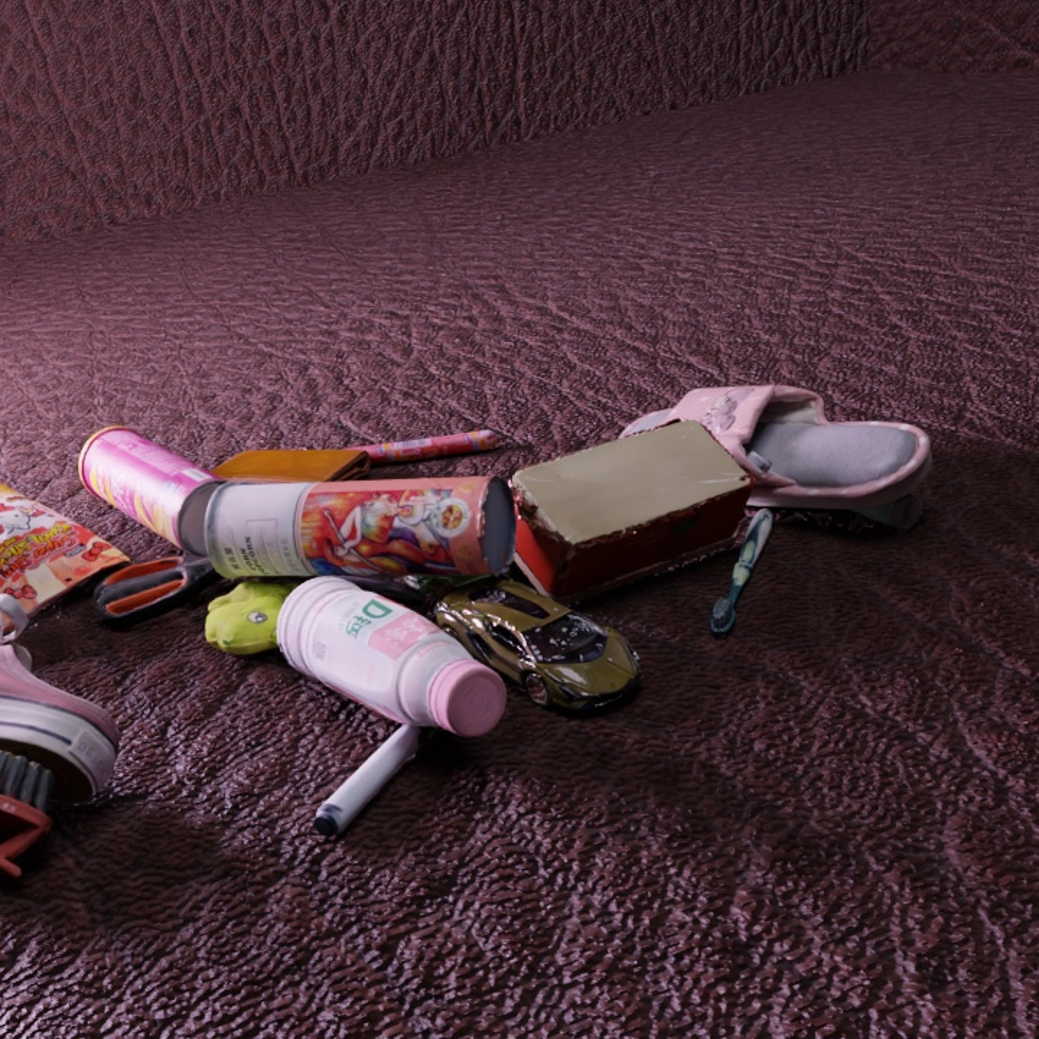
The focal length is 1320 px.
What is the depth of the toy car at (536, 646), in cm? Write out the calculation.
Edges: (442, 597), (631, 693)
Actual size across the view ≈ 13.6 cm
Apparent size = √((631 − 442)² + (693 − 597)²) = 212 px
Depth = focal length × actual size ÷ apparent size = 1320 × 13.6 ÷ 212 = 84.7 cm
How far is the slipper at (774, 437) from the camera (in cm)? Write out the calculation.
Edges: (621, 435), (928, 435)
Actual size across the view ≈ 23.8 cm
Apparent size = 928 − 621 = 307 px
Depth = focal length × actual size ÷ apparent size = 1320 × 23.8 ÷ 307 = 102.3 cm
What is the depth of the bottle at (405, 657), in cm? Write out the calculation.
Edges: (284, 603), (501, 717)
Actual size across the view ≈ 14.8 cm
Apparent size = √((501 − 284)² + (717 − 603)²) = 245 px
Depth = focal length × actual size ÷ apparent size = 1320 × 14.8 ÷ 245 = 79.7 cm
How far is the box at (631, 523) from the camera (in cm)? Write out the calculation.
Edges: (515, 554), (752, 480)
Actual size across the view ≈ 17.7 cm
Apparent size = √((752 − 515)² + (554 − 480)²) = 248 px
Depth = focal length × actual size ÷ apparent size = 1320 × 17.7 ÷ 248 = 94.2 cm
